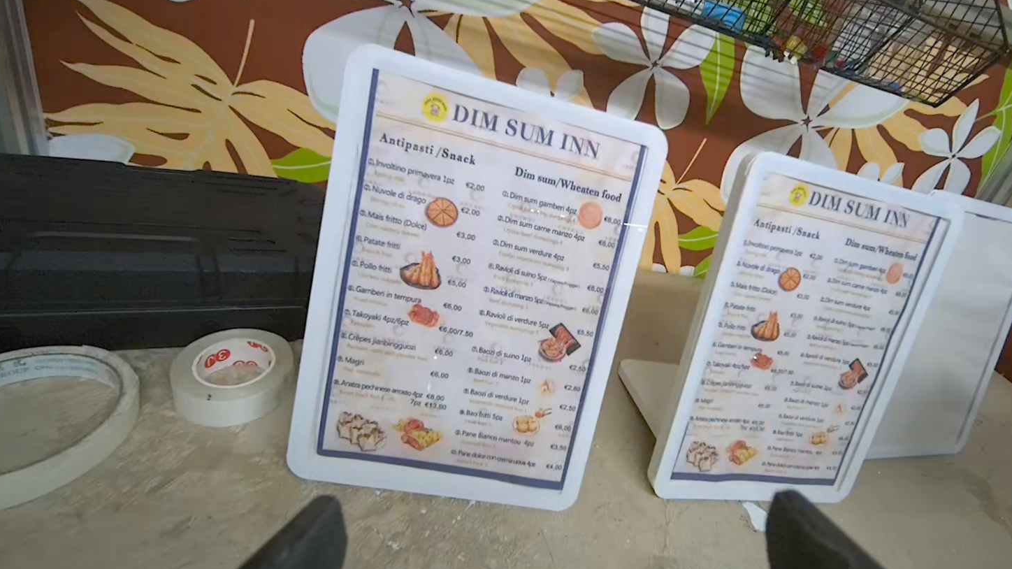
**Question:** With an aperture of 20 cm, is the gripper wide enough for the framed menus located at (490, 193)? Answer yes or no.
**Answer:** Yes

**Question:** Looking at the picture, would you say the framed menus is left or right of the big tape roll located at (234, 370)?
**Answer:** right

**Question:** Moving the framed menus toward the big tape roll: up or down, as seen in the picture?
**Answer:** down

